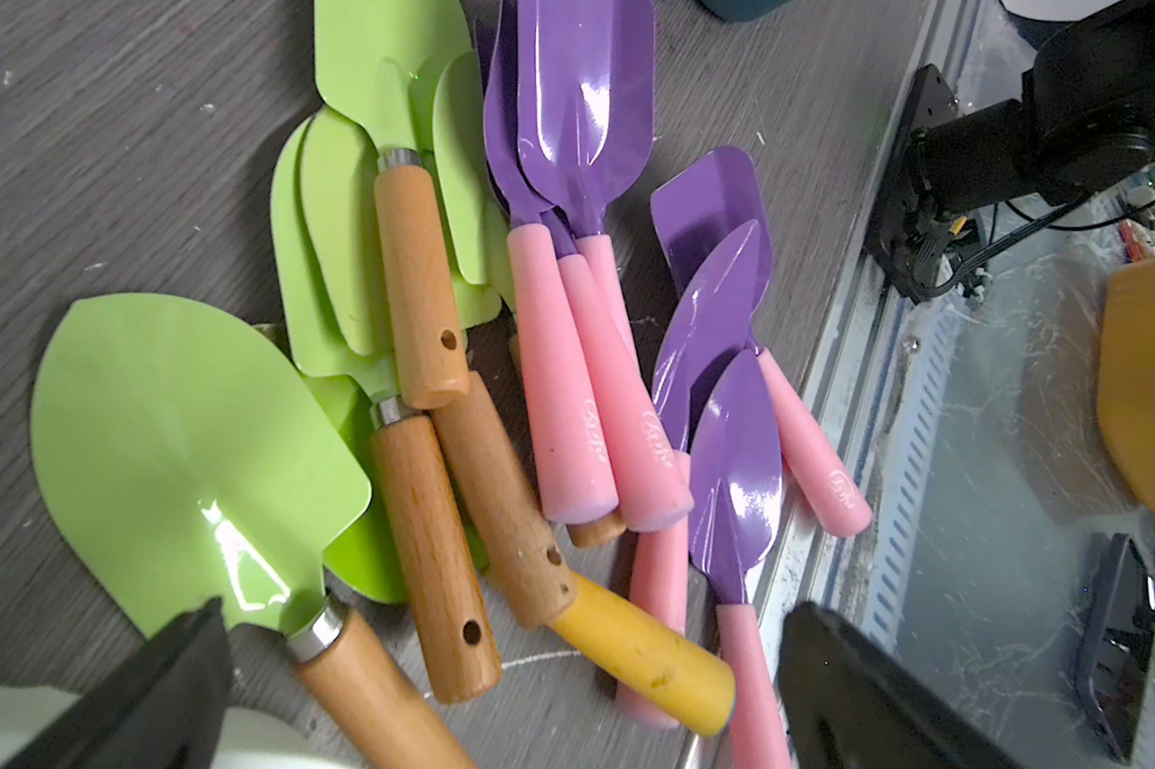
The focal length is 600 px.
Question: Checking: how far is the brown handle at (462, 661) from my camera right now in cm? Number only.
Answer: 17.2

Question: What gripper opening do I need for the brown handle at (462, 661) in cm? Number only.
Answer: 2.0

